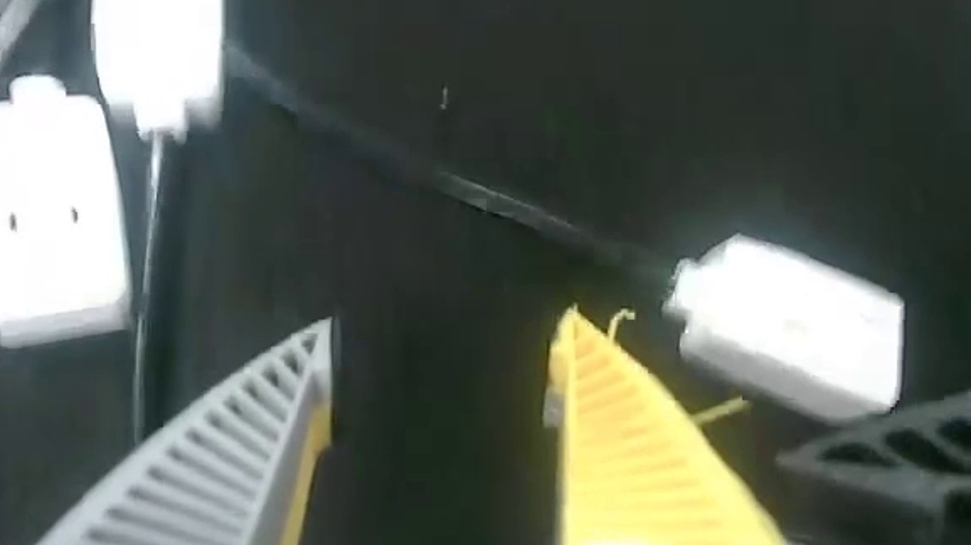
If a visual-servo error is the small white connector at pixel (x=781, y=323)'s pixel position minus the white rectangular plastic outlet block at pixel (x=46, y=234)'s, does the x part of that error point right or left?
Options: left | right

right

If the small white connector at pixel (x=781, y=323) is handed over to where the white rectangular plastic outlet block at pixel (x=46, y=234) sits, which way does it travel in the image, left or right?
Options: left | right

left

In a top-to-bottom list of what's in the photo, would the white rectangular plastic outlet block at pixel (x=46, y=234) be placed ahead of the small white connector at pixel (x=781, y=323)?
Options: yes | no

yes

